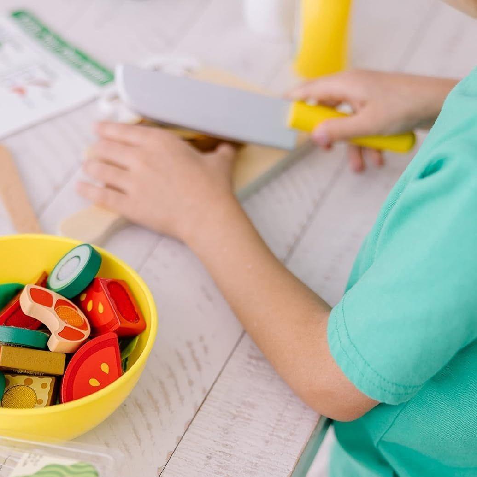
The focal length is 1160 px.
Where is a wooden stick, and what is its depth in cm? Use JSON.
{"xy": [10, 188], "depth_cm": 83.6}
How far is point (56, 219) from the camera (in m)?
0.824
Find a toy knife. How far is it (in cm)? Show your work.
Location: (232, 110)
Opposite edges: (117, 87), (412, 145)
Size in the image = sqrt((412 - 117)^2 + (145 - 87)^2) = 301 px
Real size ≈ 22.0 cm
Depth = focal length * real size / size in the image = 1160 * 22.0 / 301 = 84.8 cm
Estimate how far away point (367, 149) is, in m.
0.891
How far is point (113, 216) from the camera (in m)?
0.813
